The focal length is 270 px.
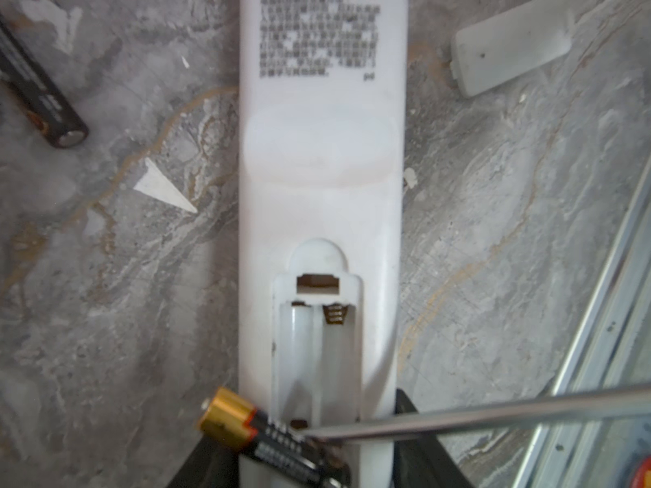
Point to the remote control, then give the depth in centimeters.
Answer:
(321, 169), 7.8 centimeters

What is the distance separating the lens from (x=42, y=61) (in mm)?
74

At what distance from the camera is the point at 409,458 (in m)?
0.070

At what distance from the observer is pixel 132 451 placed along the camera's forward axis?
0.087 metres

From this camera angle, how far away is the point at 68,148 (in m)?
0.077

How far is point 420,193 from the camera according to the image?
12.1cm

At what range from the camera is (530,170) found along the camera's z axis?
0.474ft

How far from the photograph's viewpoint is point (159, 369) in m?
0.089

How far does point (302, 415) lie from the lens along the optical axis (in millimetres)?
83

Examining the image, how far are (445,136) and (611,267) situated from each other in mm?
147

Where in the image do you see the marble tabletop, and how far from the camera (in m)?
(101, 296), 0.082 m

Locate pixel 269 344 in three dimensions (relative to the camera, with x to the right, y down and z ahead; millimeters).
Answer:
(-16, 27, 77)

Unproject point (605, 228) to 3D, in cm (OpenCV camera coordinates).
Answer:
(16.7, -0.9, 17.1)

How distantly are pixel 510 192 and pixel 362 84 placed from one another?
104mm

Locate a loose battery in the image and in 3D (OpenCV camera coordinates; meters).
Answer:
(29, 76), at (-0.074, -0.039, 0.066)

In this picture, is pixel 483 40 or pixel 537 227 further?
pixel 537 227

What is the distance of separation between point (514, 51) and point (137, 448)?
0.208 metres

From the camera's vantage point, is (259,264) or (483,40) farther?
(483,40)

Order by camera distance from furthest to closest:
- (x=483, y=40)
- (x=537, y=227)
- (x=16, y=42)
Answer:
(x=537, y=227), (x=483, y=40), (x=16, y=42)

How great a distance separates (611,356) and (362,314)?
21.3cm
